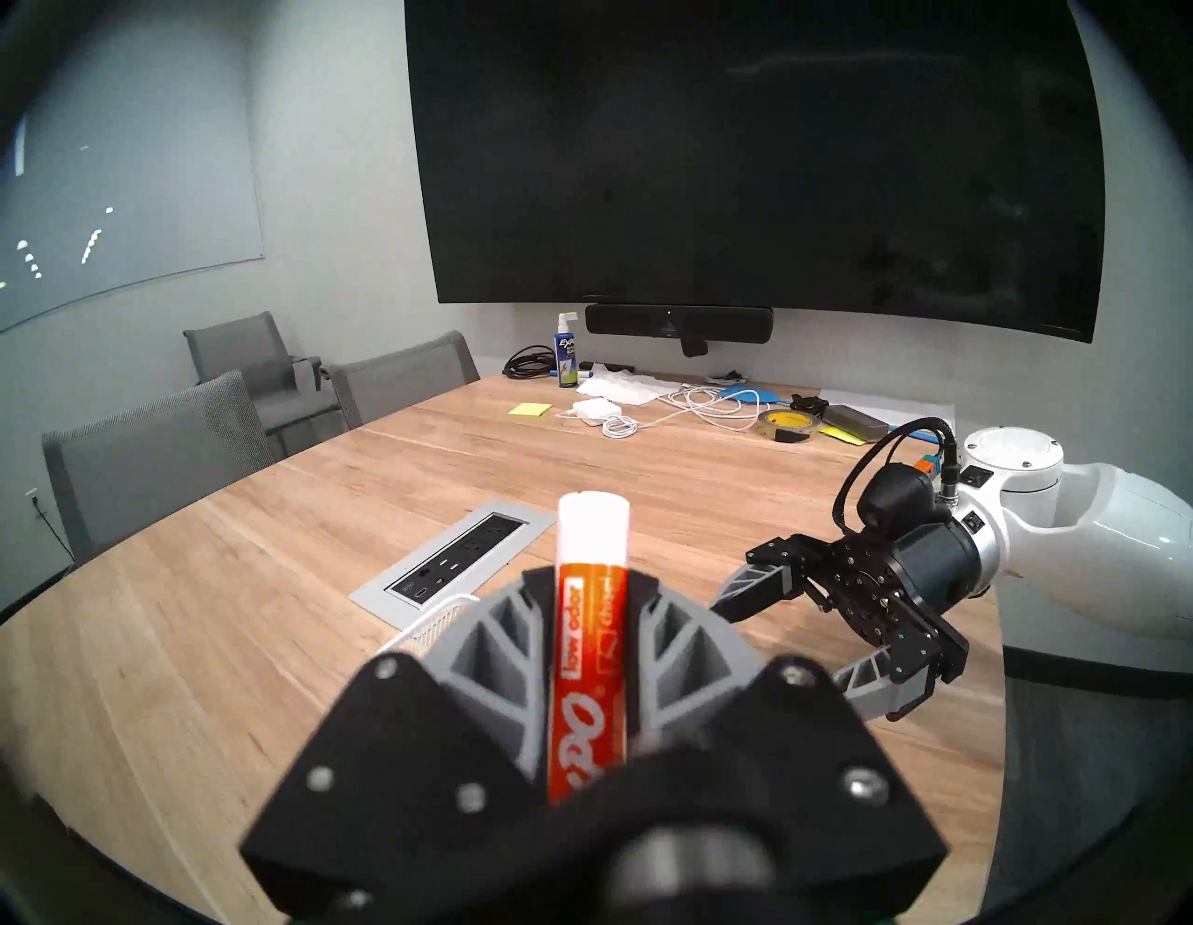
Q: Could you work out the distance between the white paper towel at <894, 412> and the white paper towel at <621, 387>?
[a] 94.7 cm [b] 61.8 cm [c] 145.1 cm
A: b
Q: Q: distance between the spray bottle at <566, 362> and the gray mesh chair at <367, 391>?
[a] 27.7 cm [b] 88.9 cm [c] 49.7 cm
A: c
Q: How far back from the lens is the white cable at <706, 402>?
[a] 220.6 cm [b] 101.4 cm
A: b
